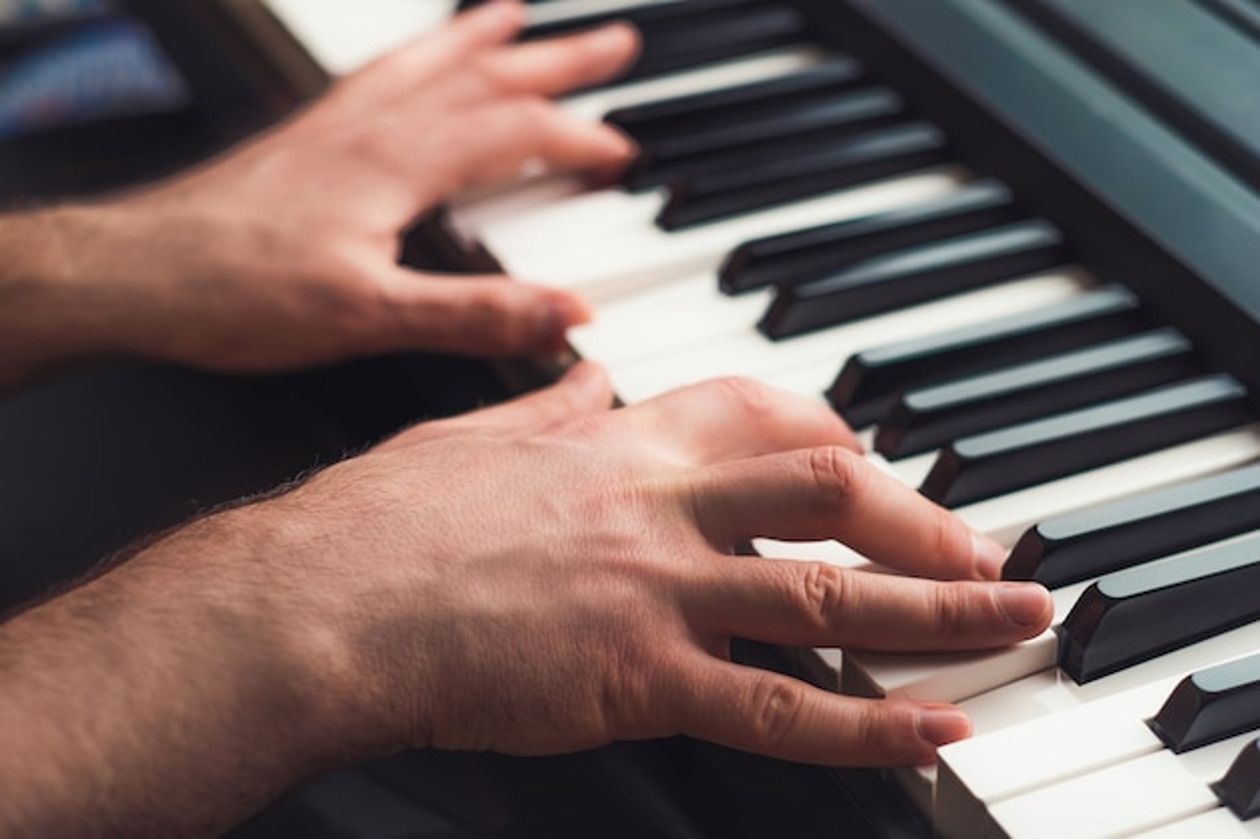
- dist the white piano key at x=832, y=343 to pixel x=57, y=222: 26 cm
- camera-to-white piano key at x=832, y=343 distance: 67 cm
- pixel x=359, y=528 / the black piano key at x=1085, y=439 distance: 18 cm
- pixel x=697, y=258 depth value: 71 cm
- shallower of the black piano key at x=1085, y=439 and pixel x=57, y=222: The black piano key at x=1085, y=439
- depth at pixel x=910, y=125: 75 cm
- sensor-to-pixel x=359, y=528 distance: 59 cm
